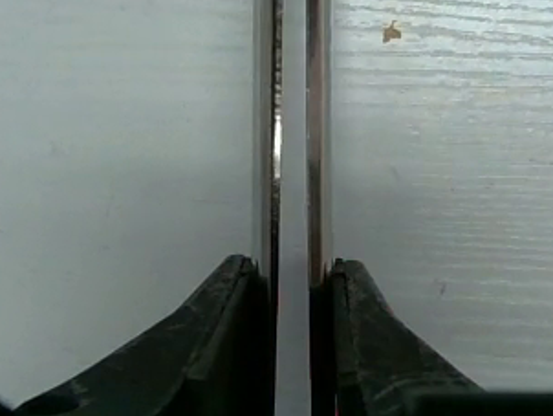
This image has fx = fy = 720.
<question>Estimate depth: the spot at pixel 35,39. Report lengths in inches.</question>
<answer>6.9 inches.</answer>
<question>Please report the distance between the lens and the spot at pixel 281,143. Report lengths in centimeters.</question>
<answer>17.0 centimeters.</answer>
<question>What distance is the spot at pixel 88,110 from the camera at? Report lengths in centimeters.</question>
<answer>17.5 centimeters.</answer>
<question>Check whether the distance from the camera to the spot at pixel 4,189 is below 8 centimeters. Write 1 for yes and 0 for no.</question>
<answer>0</answer>
